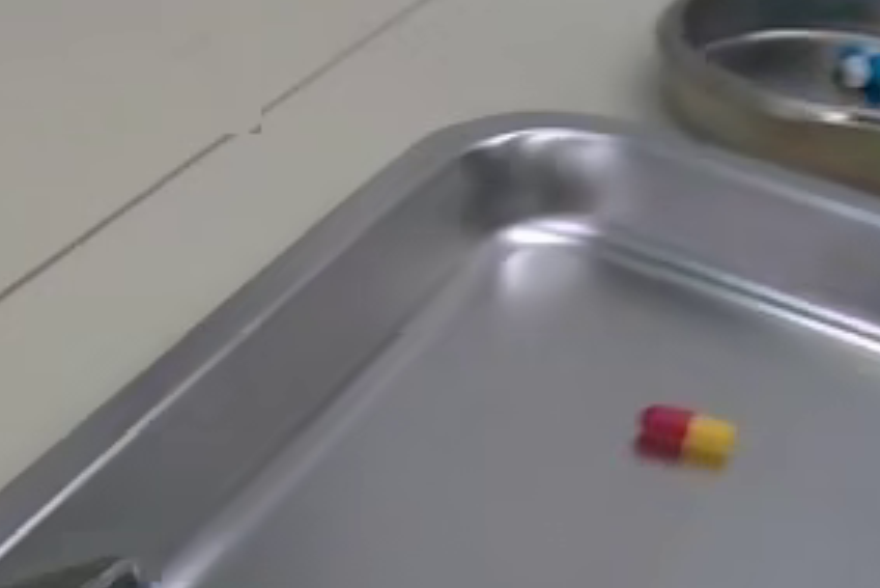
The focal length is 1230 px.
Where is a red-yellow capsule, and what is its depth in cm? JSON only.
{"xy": [679, 434], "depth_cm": 26.3}
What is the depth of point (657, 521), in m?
0.251
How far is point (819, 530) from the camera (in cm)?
25.2
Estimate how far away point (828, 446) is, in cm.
26.9
